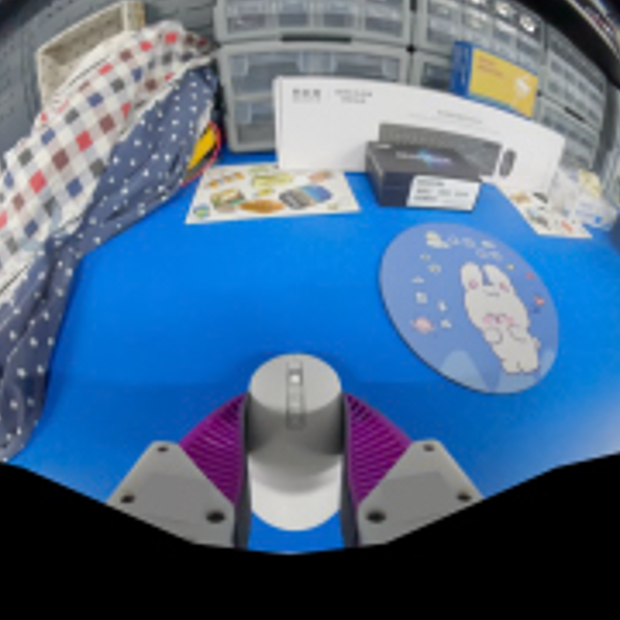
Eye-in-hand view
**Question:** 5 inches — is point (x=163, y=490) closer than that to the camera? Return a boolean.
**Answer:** True

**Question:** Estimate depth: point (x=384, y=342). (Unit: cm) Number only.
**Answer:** 23.7

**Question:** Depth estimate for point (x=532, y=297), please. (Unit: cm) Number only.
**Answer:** 26.5

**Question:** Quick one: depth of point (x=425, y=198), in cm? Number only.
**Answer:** 34.1

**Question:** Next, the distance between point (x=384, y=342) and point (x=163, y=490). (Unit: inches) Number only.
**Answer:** 7.8

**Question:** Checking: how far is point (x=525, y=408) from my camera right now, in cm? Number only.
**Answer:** 19.5

